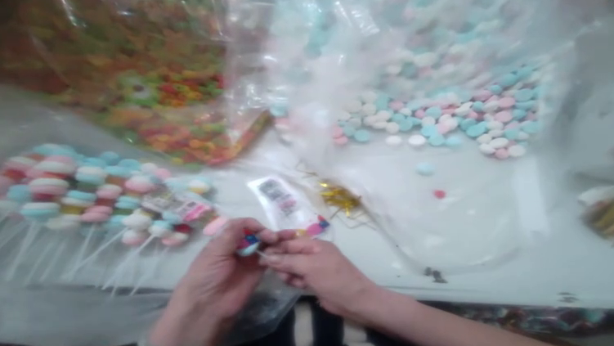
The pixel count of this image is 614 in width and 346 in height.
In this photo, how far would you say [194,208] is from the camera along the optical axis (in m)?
0.265

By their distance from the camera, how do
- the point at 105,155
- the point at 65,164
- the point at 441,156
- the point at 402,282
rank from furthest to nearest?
the point at 441,156 → the point at 105,155 → the point at 402,282 → the point at 65,164

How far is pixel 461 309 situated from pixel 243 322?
51.5 cm

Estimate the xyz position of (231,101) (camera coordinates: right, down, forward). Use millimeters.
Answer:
(-116, -145, 421)

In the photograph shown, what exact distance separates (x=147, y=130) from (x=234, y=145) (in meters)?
0.137

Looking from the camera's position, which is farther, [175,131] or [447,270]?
[175,131]

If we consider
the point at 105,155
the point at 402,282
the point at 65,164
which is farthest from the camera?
the point at 105,155

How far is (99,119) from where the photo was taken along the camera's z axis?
43.4 cm

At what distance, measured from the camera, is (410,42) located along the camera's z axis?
16.97 inches

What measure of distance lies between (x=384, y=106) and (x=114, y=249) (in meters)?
0.501

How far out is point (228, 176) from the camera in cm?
41.2

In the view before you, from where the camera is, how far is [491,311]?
0.526 m

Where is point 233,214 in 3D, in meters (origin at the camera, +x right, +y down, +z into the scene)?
(-0.109, 0.083, 0.387)

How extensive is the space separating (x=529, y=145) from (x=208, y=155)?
539 millimetres

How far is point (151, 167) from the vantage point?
0.406 metres

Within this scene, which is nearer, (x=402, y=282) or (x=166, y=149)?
(x=402, y=282)

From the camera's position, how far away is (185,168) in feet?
1.369

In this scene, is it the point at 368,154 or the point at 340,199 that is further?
the point at 368,154

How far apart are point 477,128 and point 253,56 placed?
418mm

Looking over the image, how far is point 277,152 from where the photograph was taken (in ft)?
1.440

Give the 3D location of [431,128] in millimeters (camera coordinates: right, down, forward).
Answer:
(225, -105, 466)

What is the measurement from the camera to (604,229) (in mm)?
378

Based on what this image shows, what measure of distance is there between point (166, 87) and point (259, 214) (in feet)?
1.113
